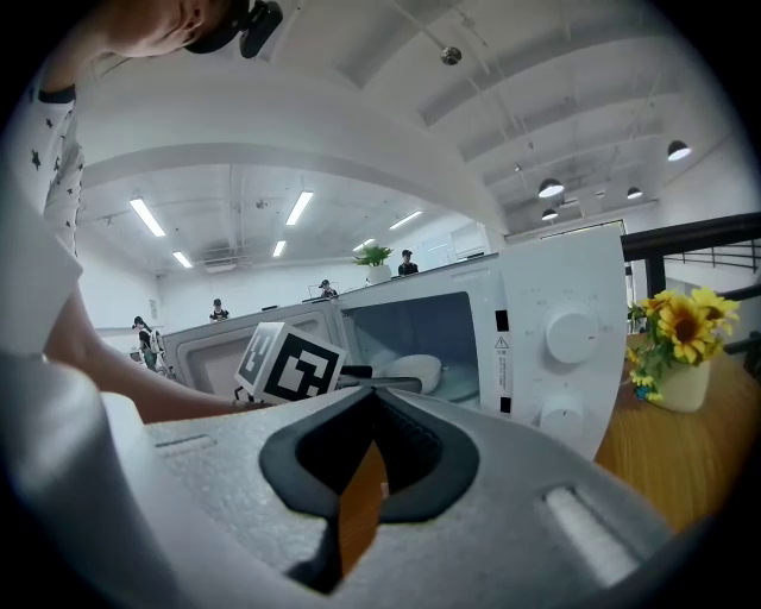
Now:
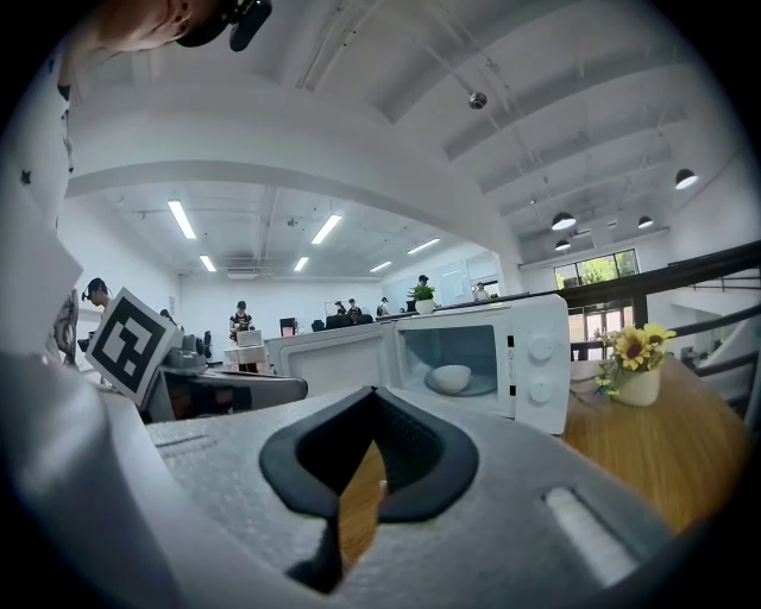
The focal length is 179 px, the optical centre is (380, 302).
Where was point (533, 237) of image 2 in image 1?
[519, 206]
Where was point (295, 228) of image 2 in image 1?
[266, 211]
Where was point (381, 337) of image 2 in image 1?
[315, 321]
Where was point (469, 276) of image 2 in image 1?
[454, 249]
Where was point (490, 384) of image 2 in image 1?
[472, 382]
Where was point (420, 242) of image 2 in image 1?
[402, 215]
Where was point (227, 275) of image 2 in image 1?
[205, 269]
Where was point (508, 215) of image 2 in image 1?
[492, 185]
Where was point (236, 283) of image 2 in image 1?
[215, 277]
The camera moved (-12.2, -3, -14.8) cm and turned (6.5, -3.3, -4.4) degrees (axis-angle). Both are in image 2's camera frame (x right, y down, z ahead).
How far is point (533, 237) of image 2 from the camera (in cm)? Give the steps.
Match in image 1: (519, 206)
Lens distortion: too large to triangulate
Estimated depth ≈ 426.3 cm
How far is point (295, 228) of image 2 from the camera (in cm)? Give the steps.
Match in image 1: (266, 211)
Lens distortion: too large to triangulate
Estimated depth ≈ 381.8 cm
